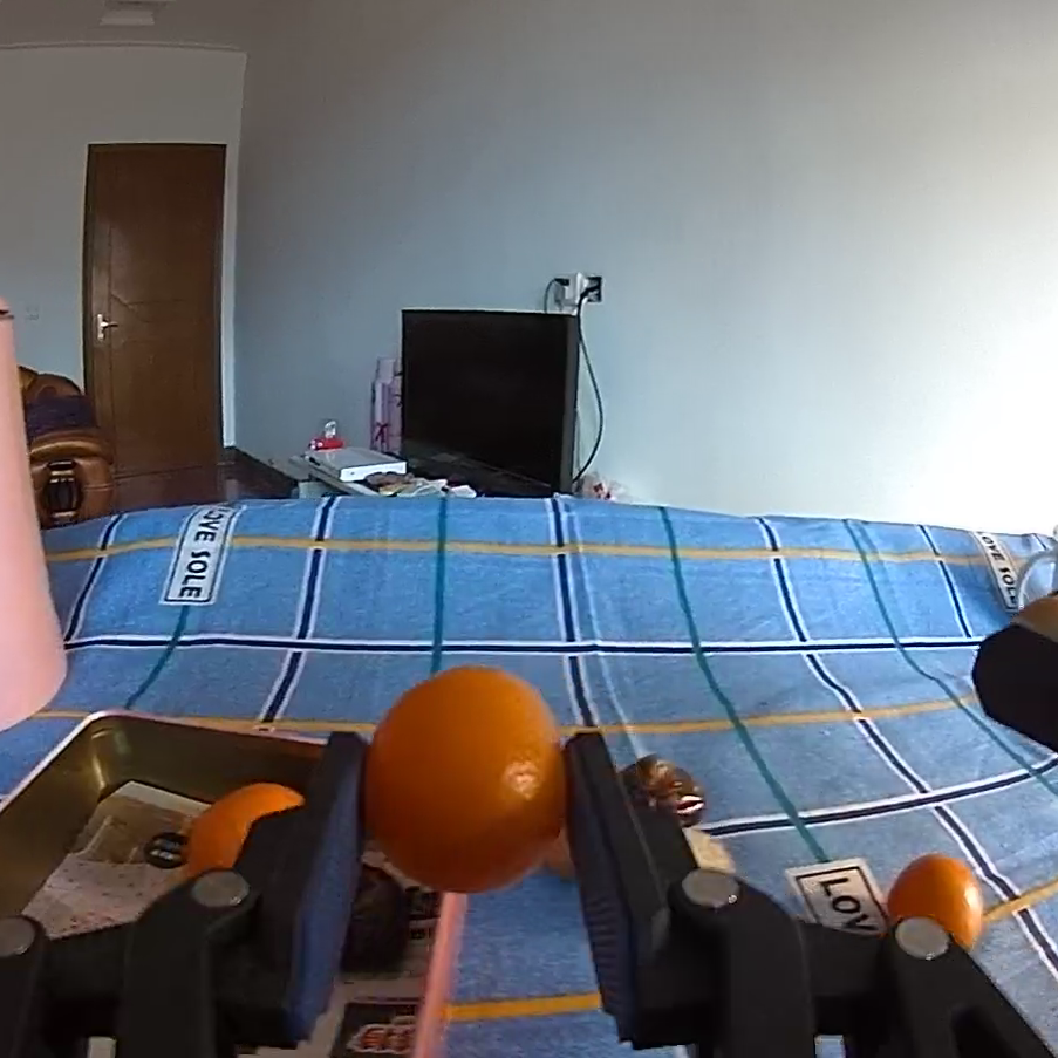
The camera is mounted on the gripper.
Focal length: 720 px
Input: width of the orange at 462,787, in inches?
Output: I'd put it at 1.2 inches.
